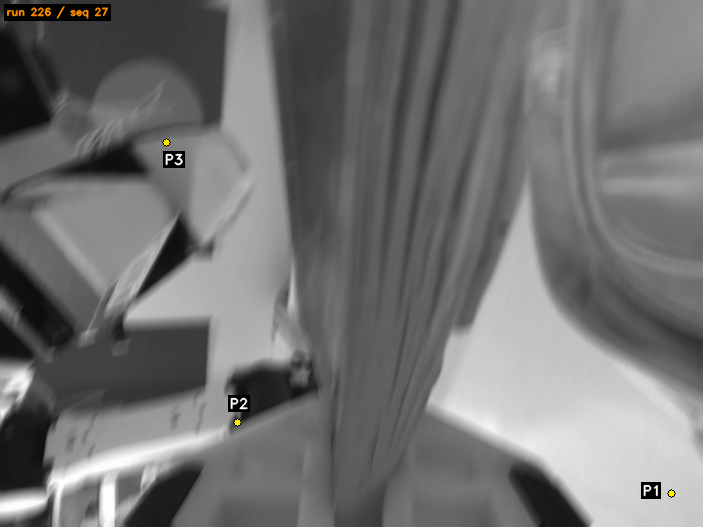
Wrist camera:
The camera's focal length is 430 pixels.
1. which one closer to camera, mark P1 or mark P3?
mark P3
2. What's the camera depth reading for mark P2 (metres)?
0.483
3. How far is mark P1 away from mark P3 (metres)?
0.317
